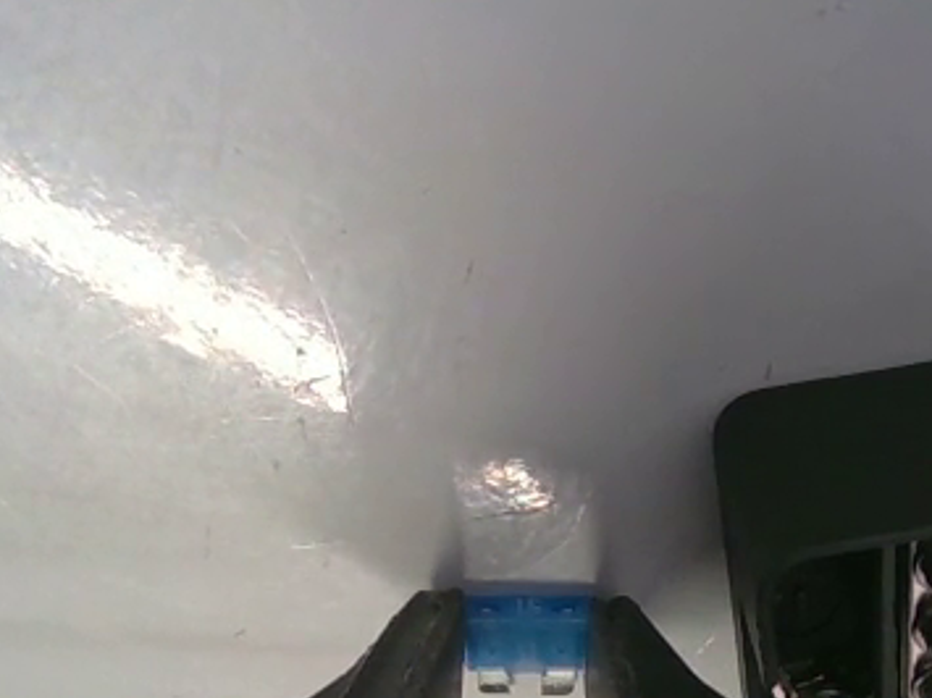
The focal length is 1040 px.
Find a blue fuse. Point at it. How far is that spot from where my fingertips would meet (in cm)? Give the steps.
Where the fingertips would meet: pixel (503, 617), depth ~ 14.9 cm
Blue fuse: pixel (526, 631), depth ~ 14.8 cm
Forward = object depth - fingertip depth = 14.8 - 14.9 = -0.1 cm
Right of the fingertips ~ 0.3 cm
Down from the fingertips ~ 0.2 cm
Straight-line distance = sqrt(forward**2 + right**2 + down**2) = sqrt((-0.1)**2 + 0.3**2 + 0.2**2) = 0.4 cm
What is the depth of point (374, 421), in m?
0.132
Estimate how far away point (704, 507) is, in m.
0.141
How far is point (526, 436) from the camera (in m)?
0.134
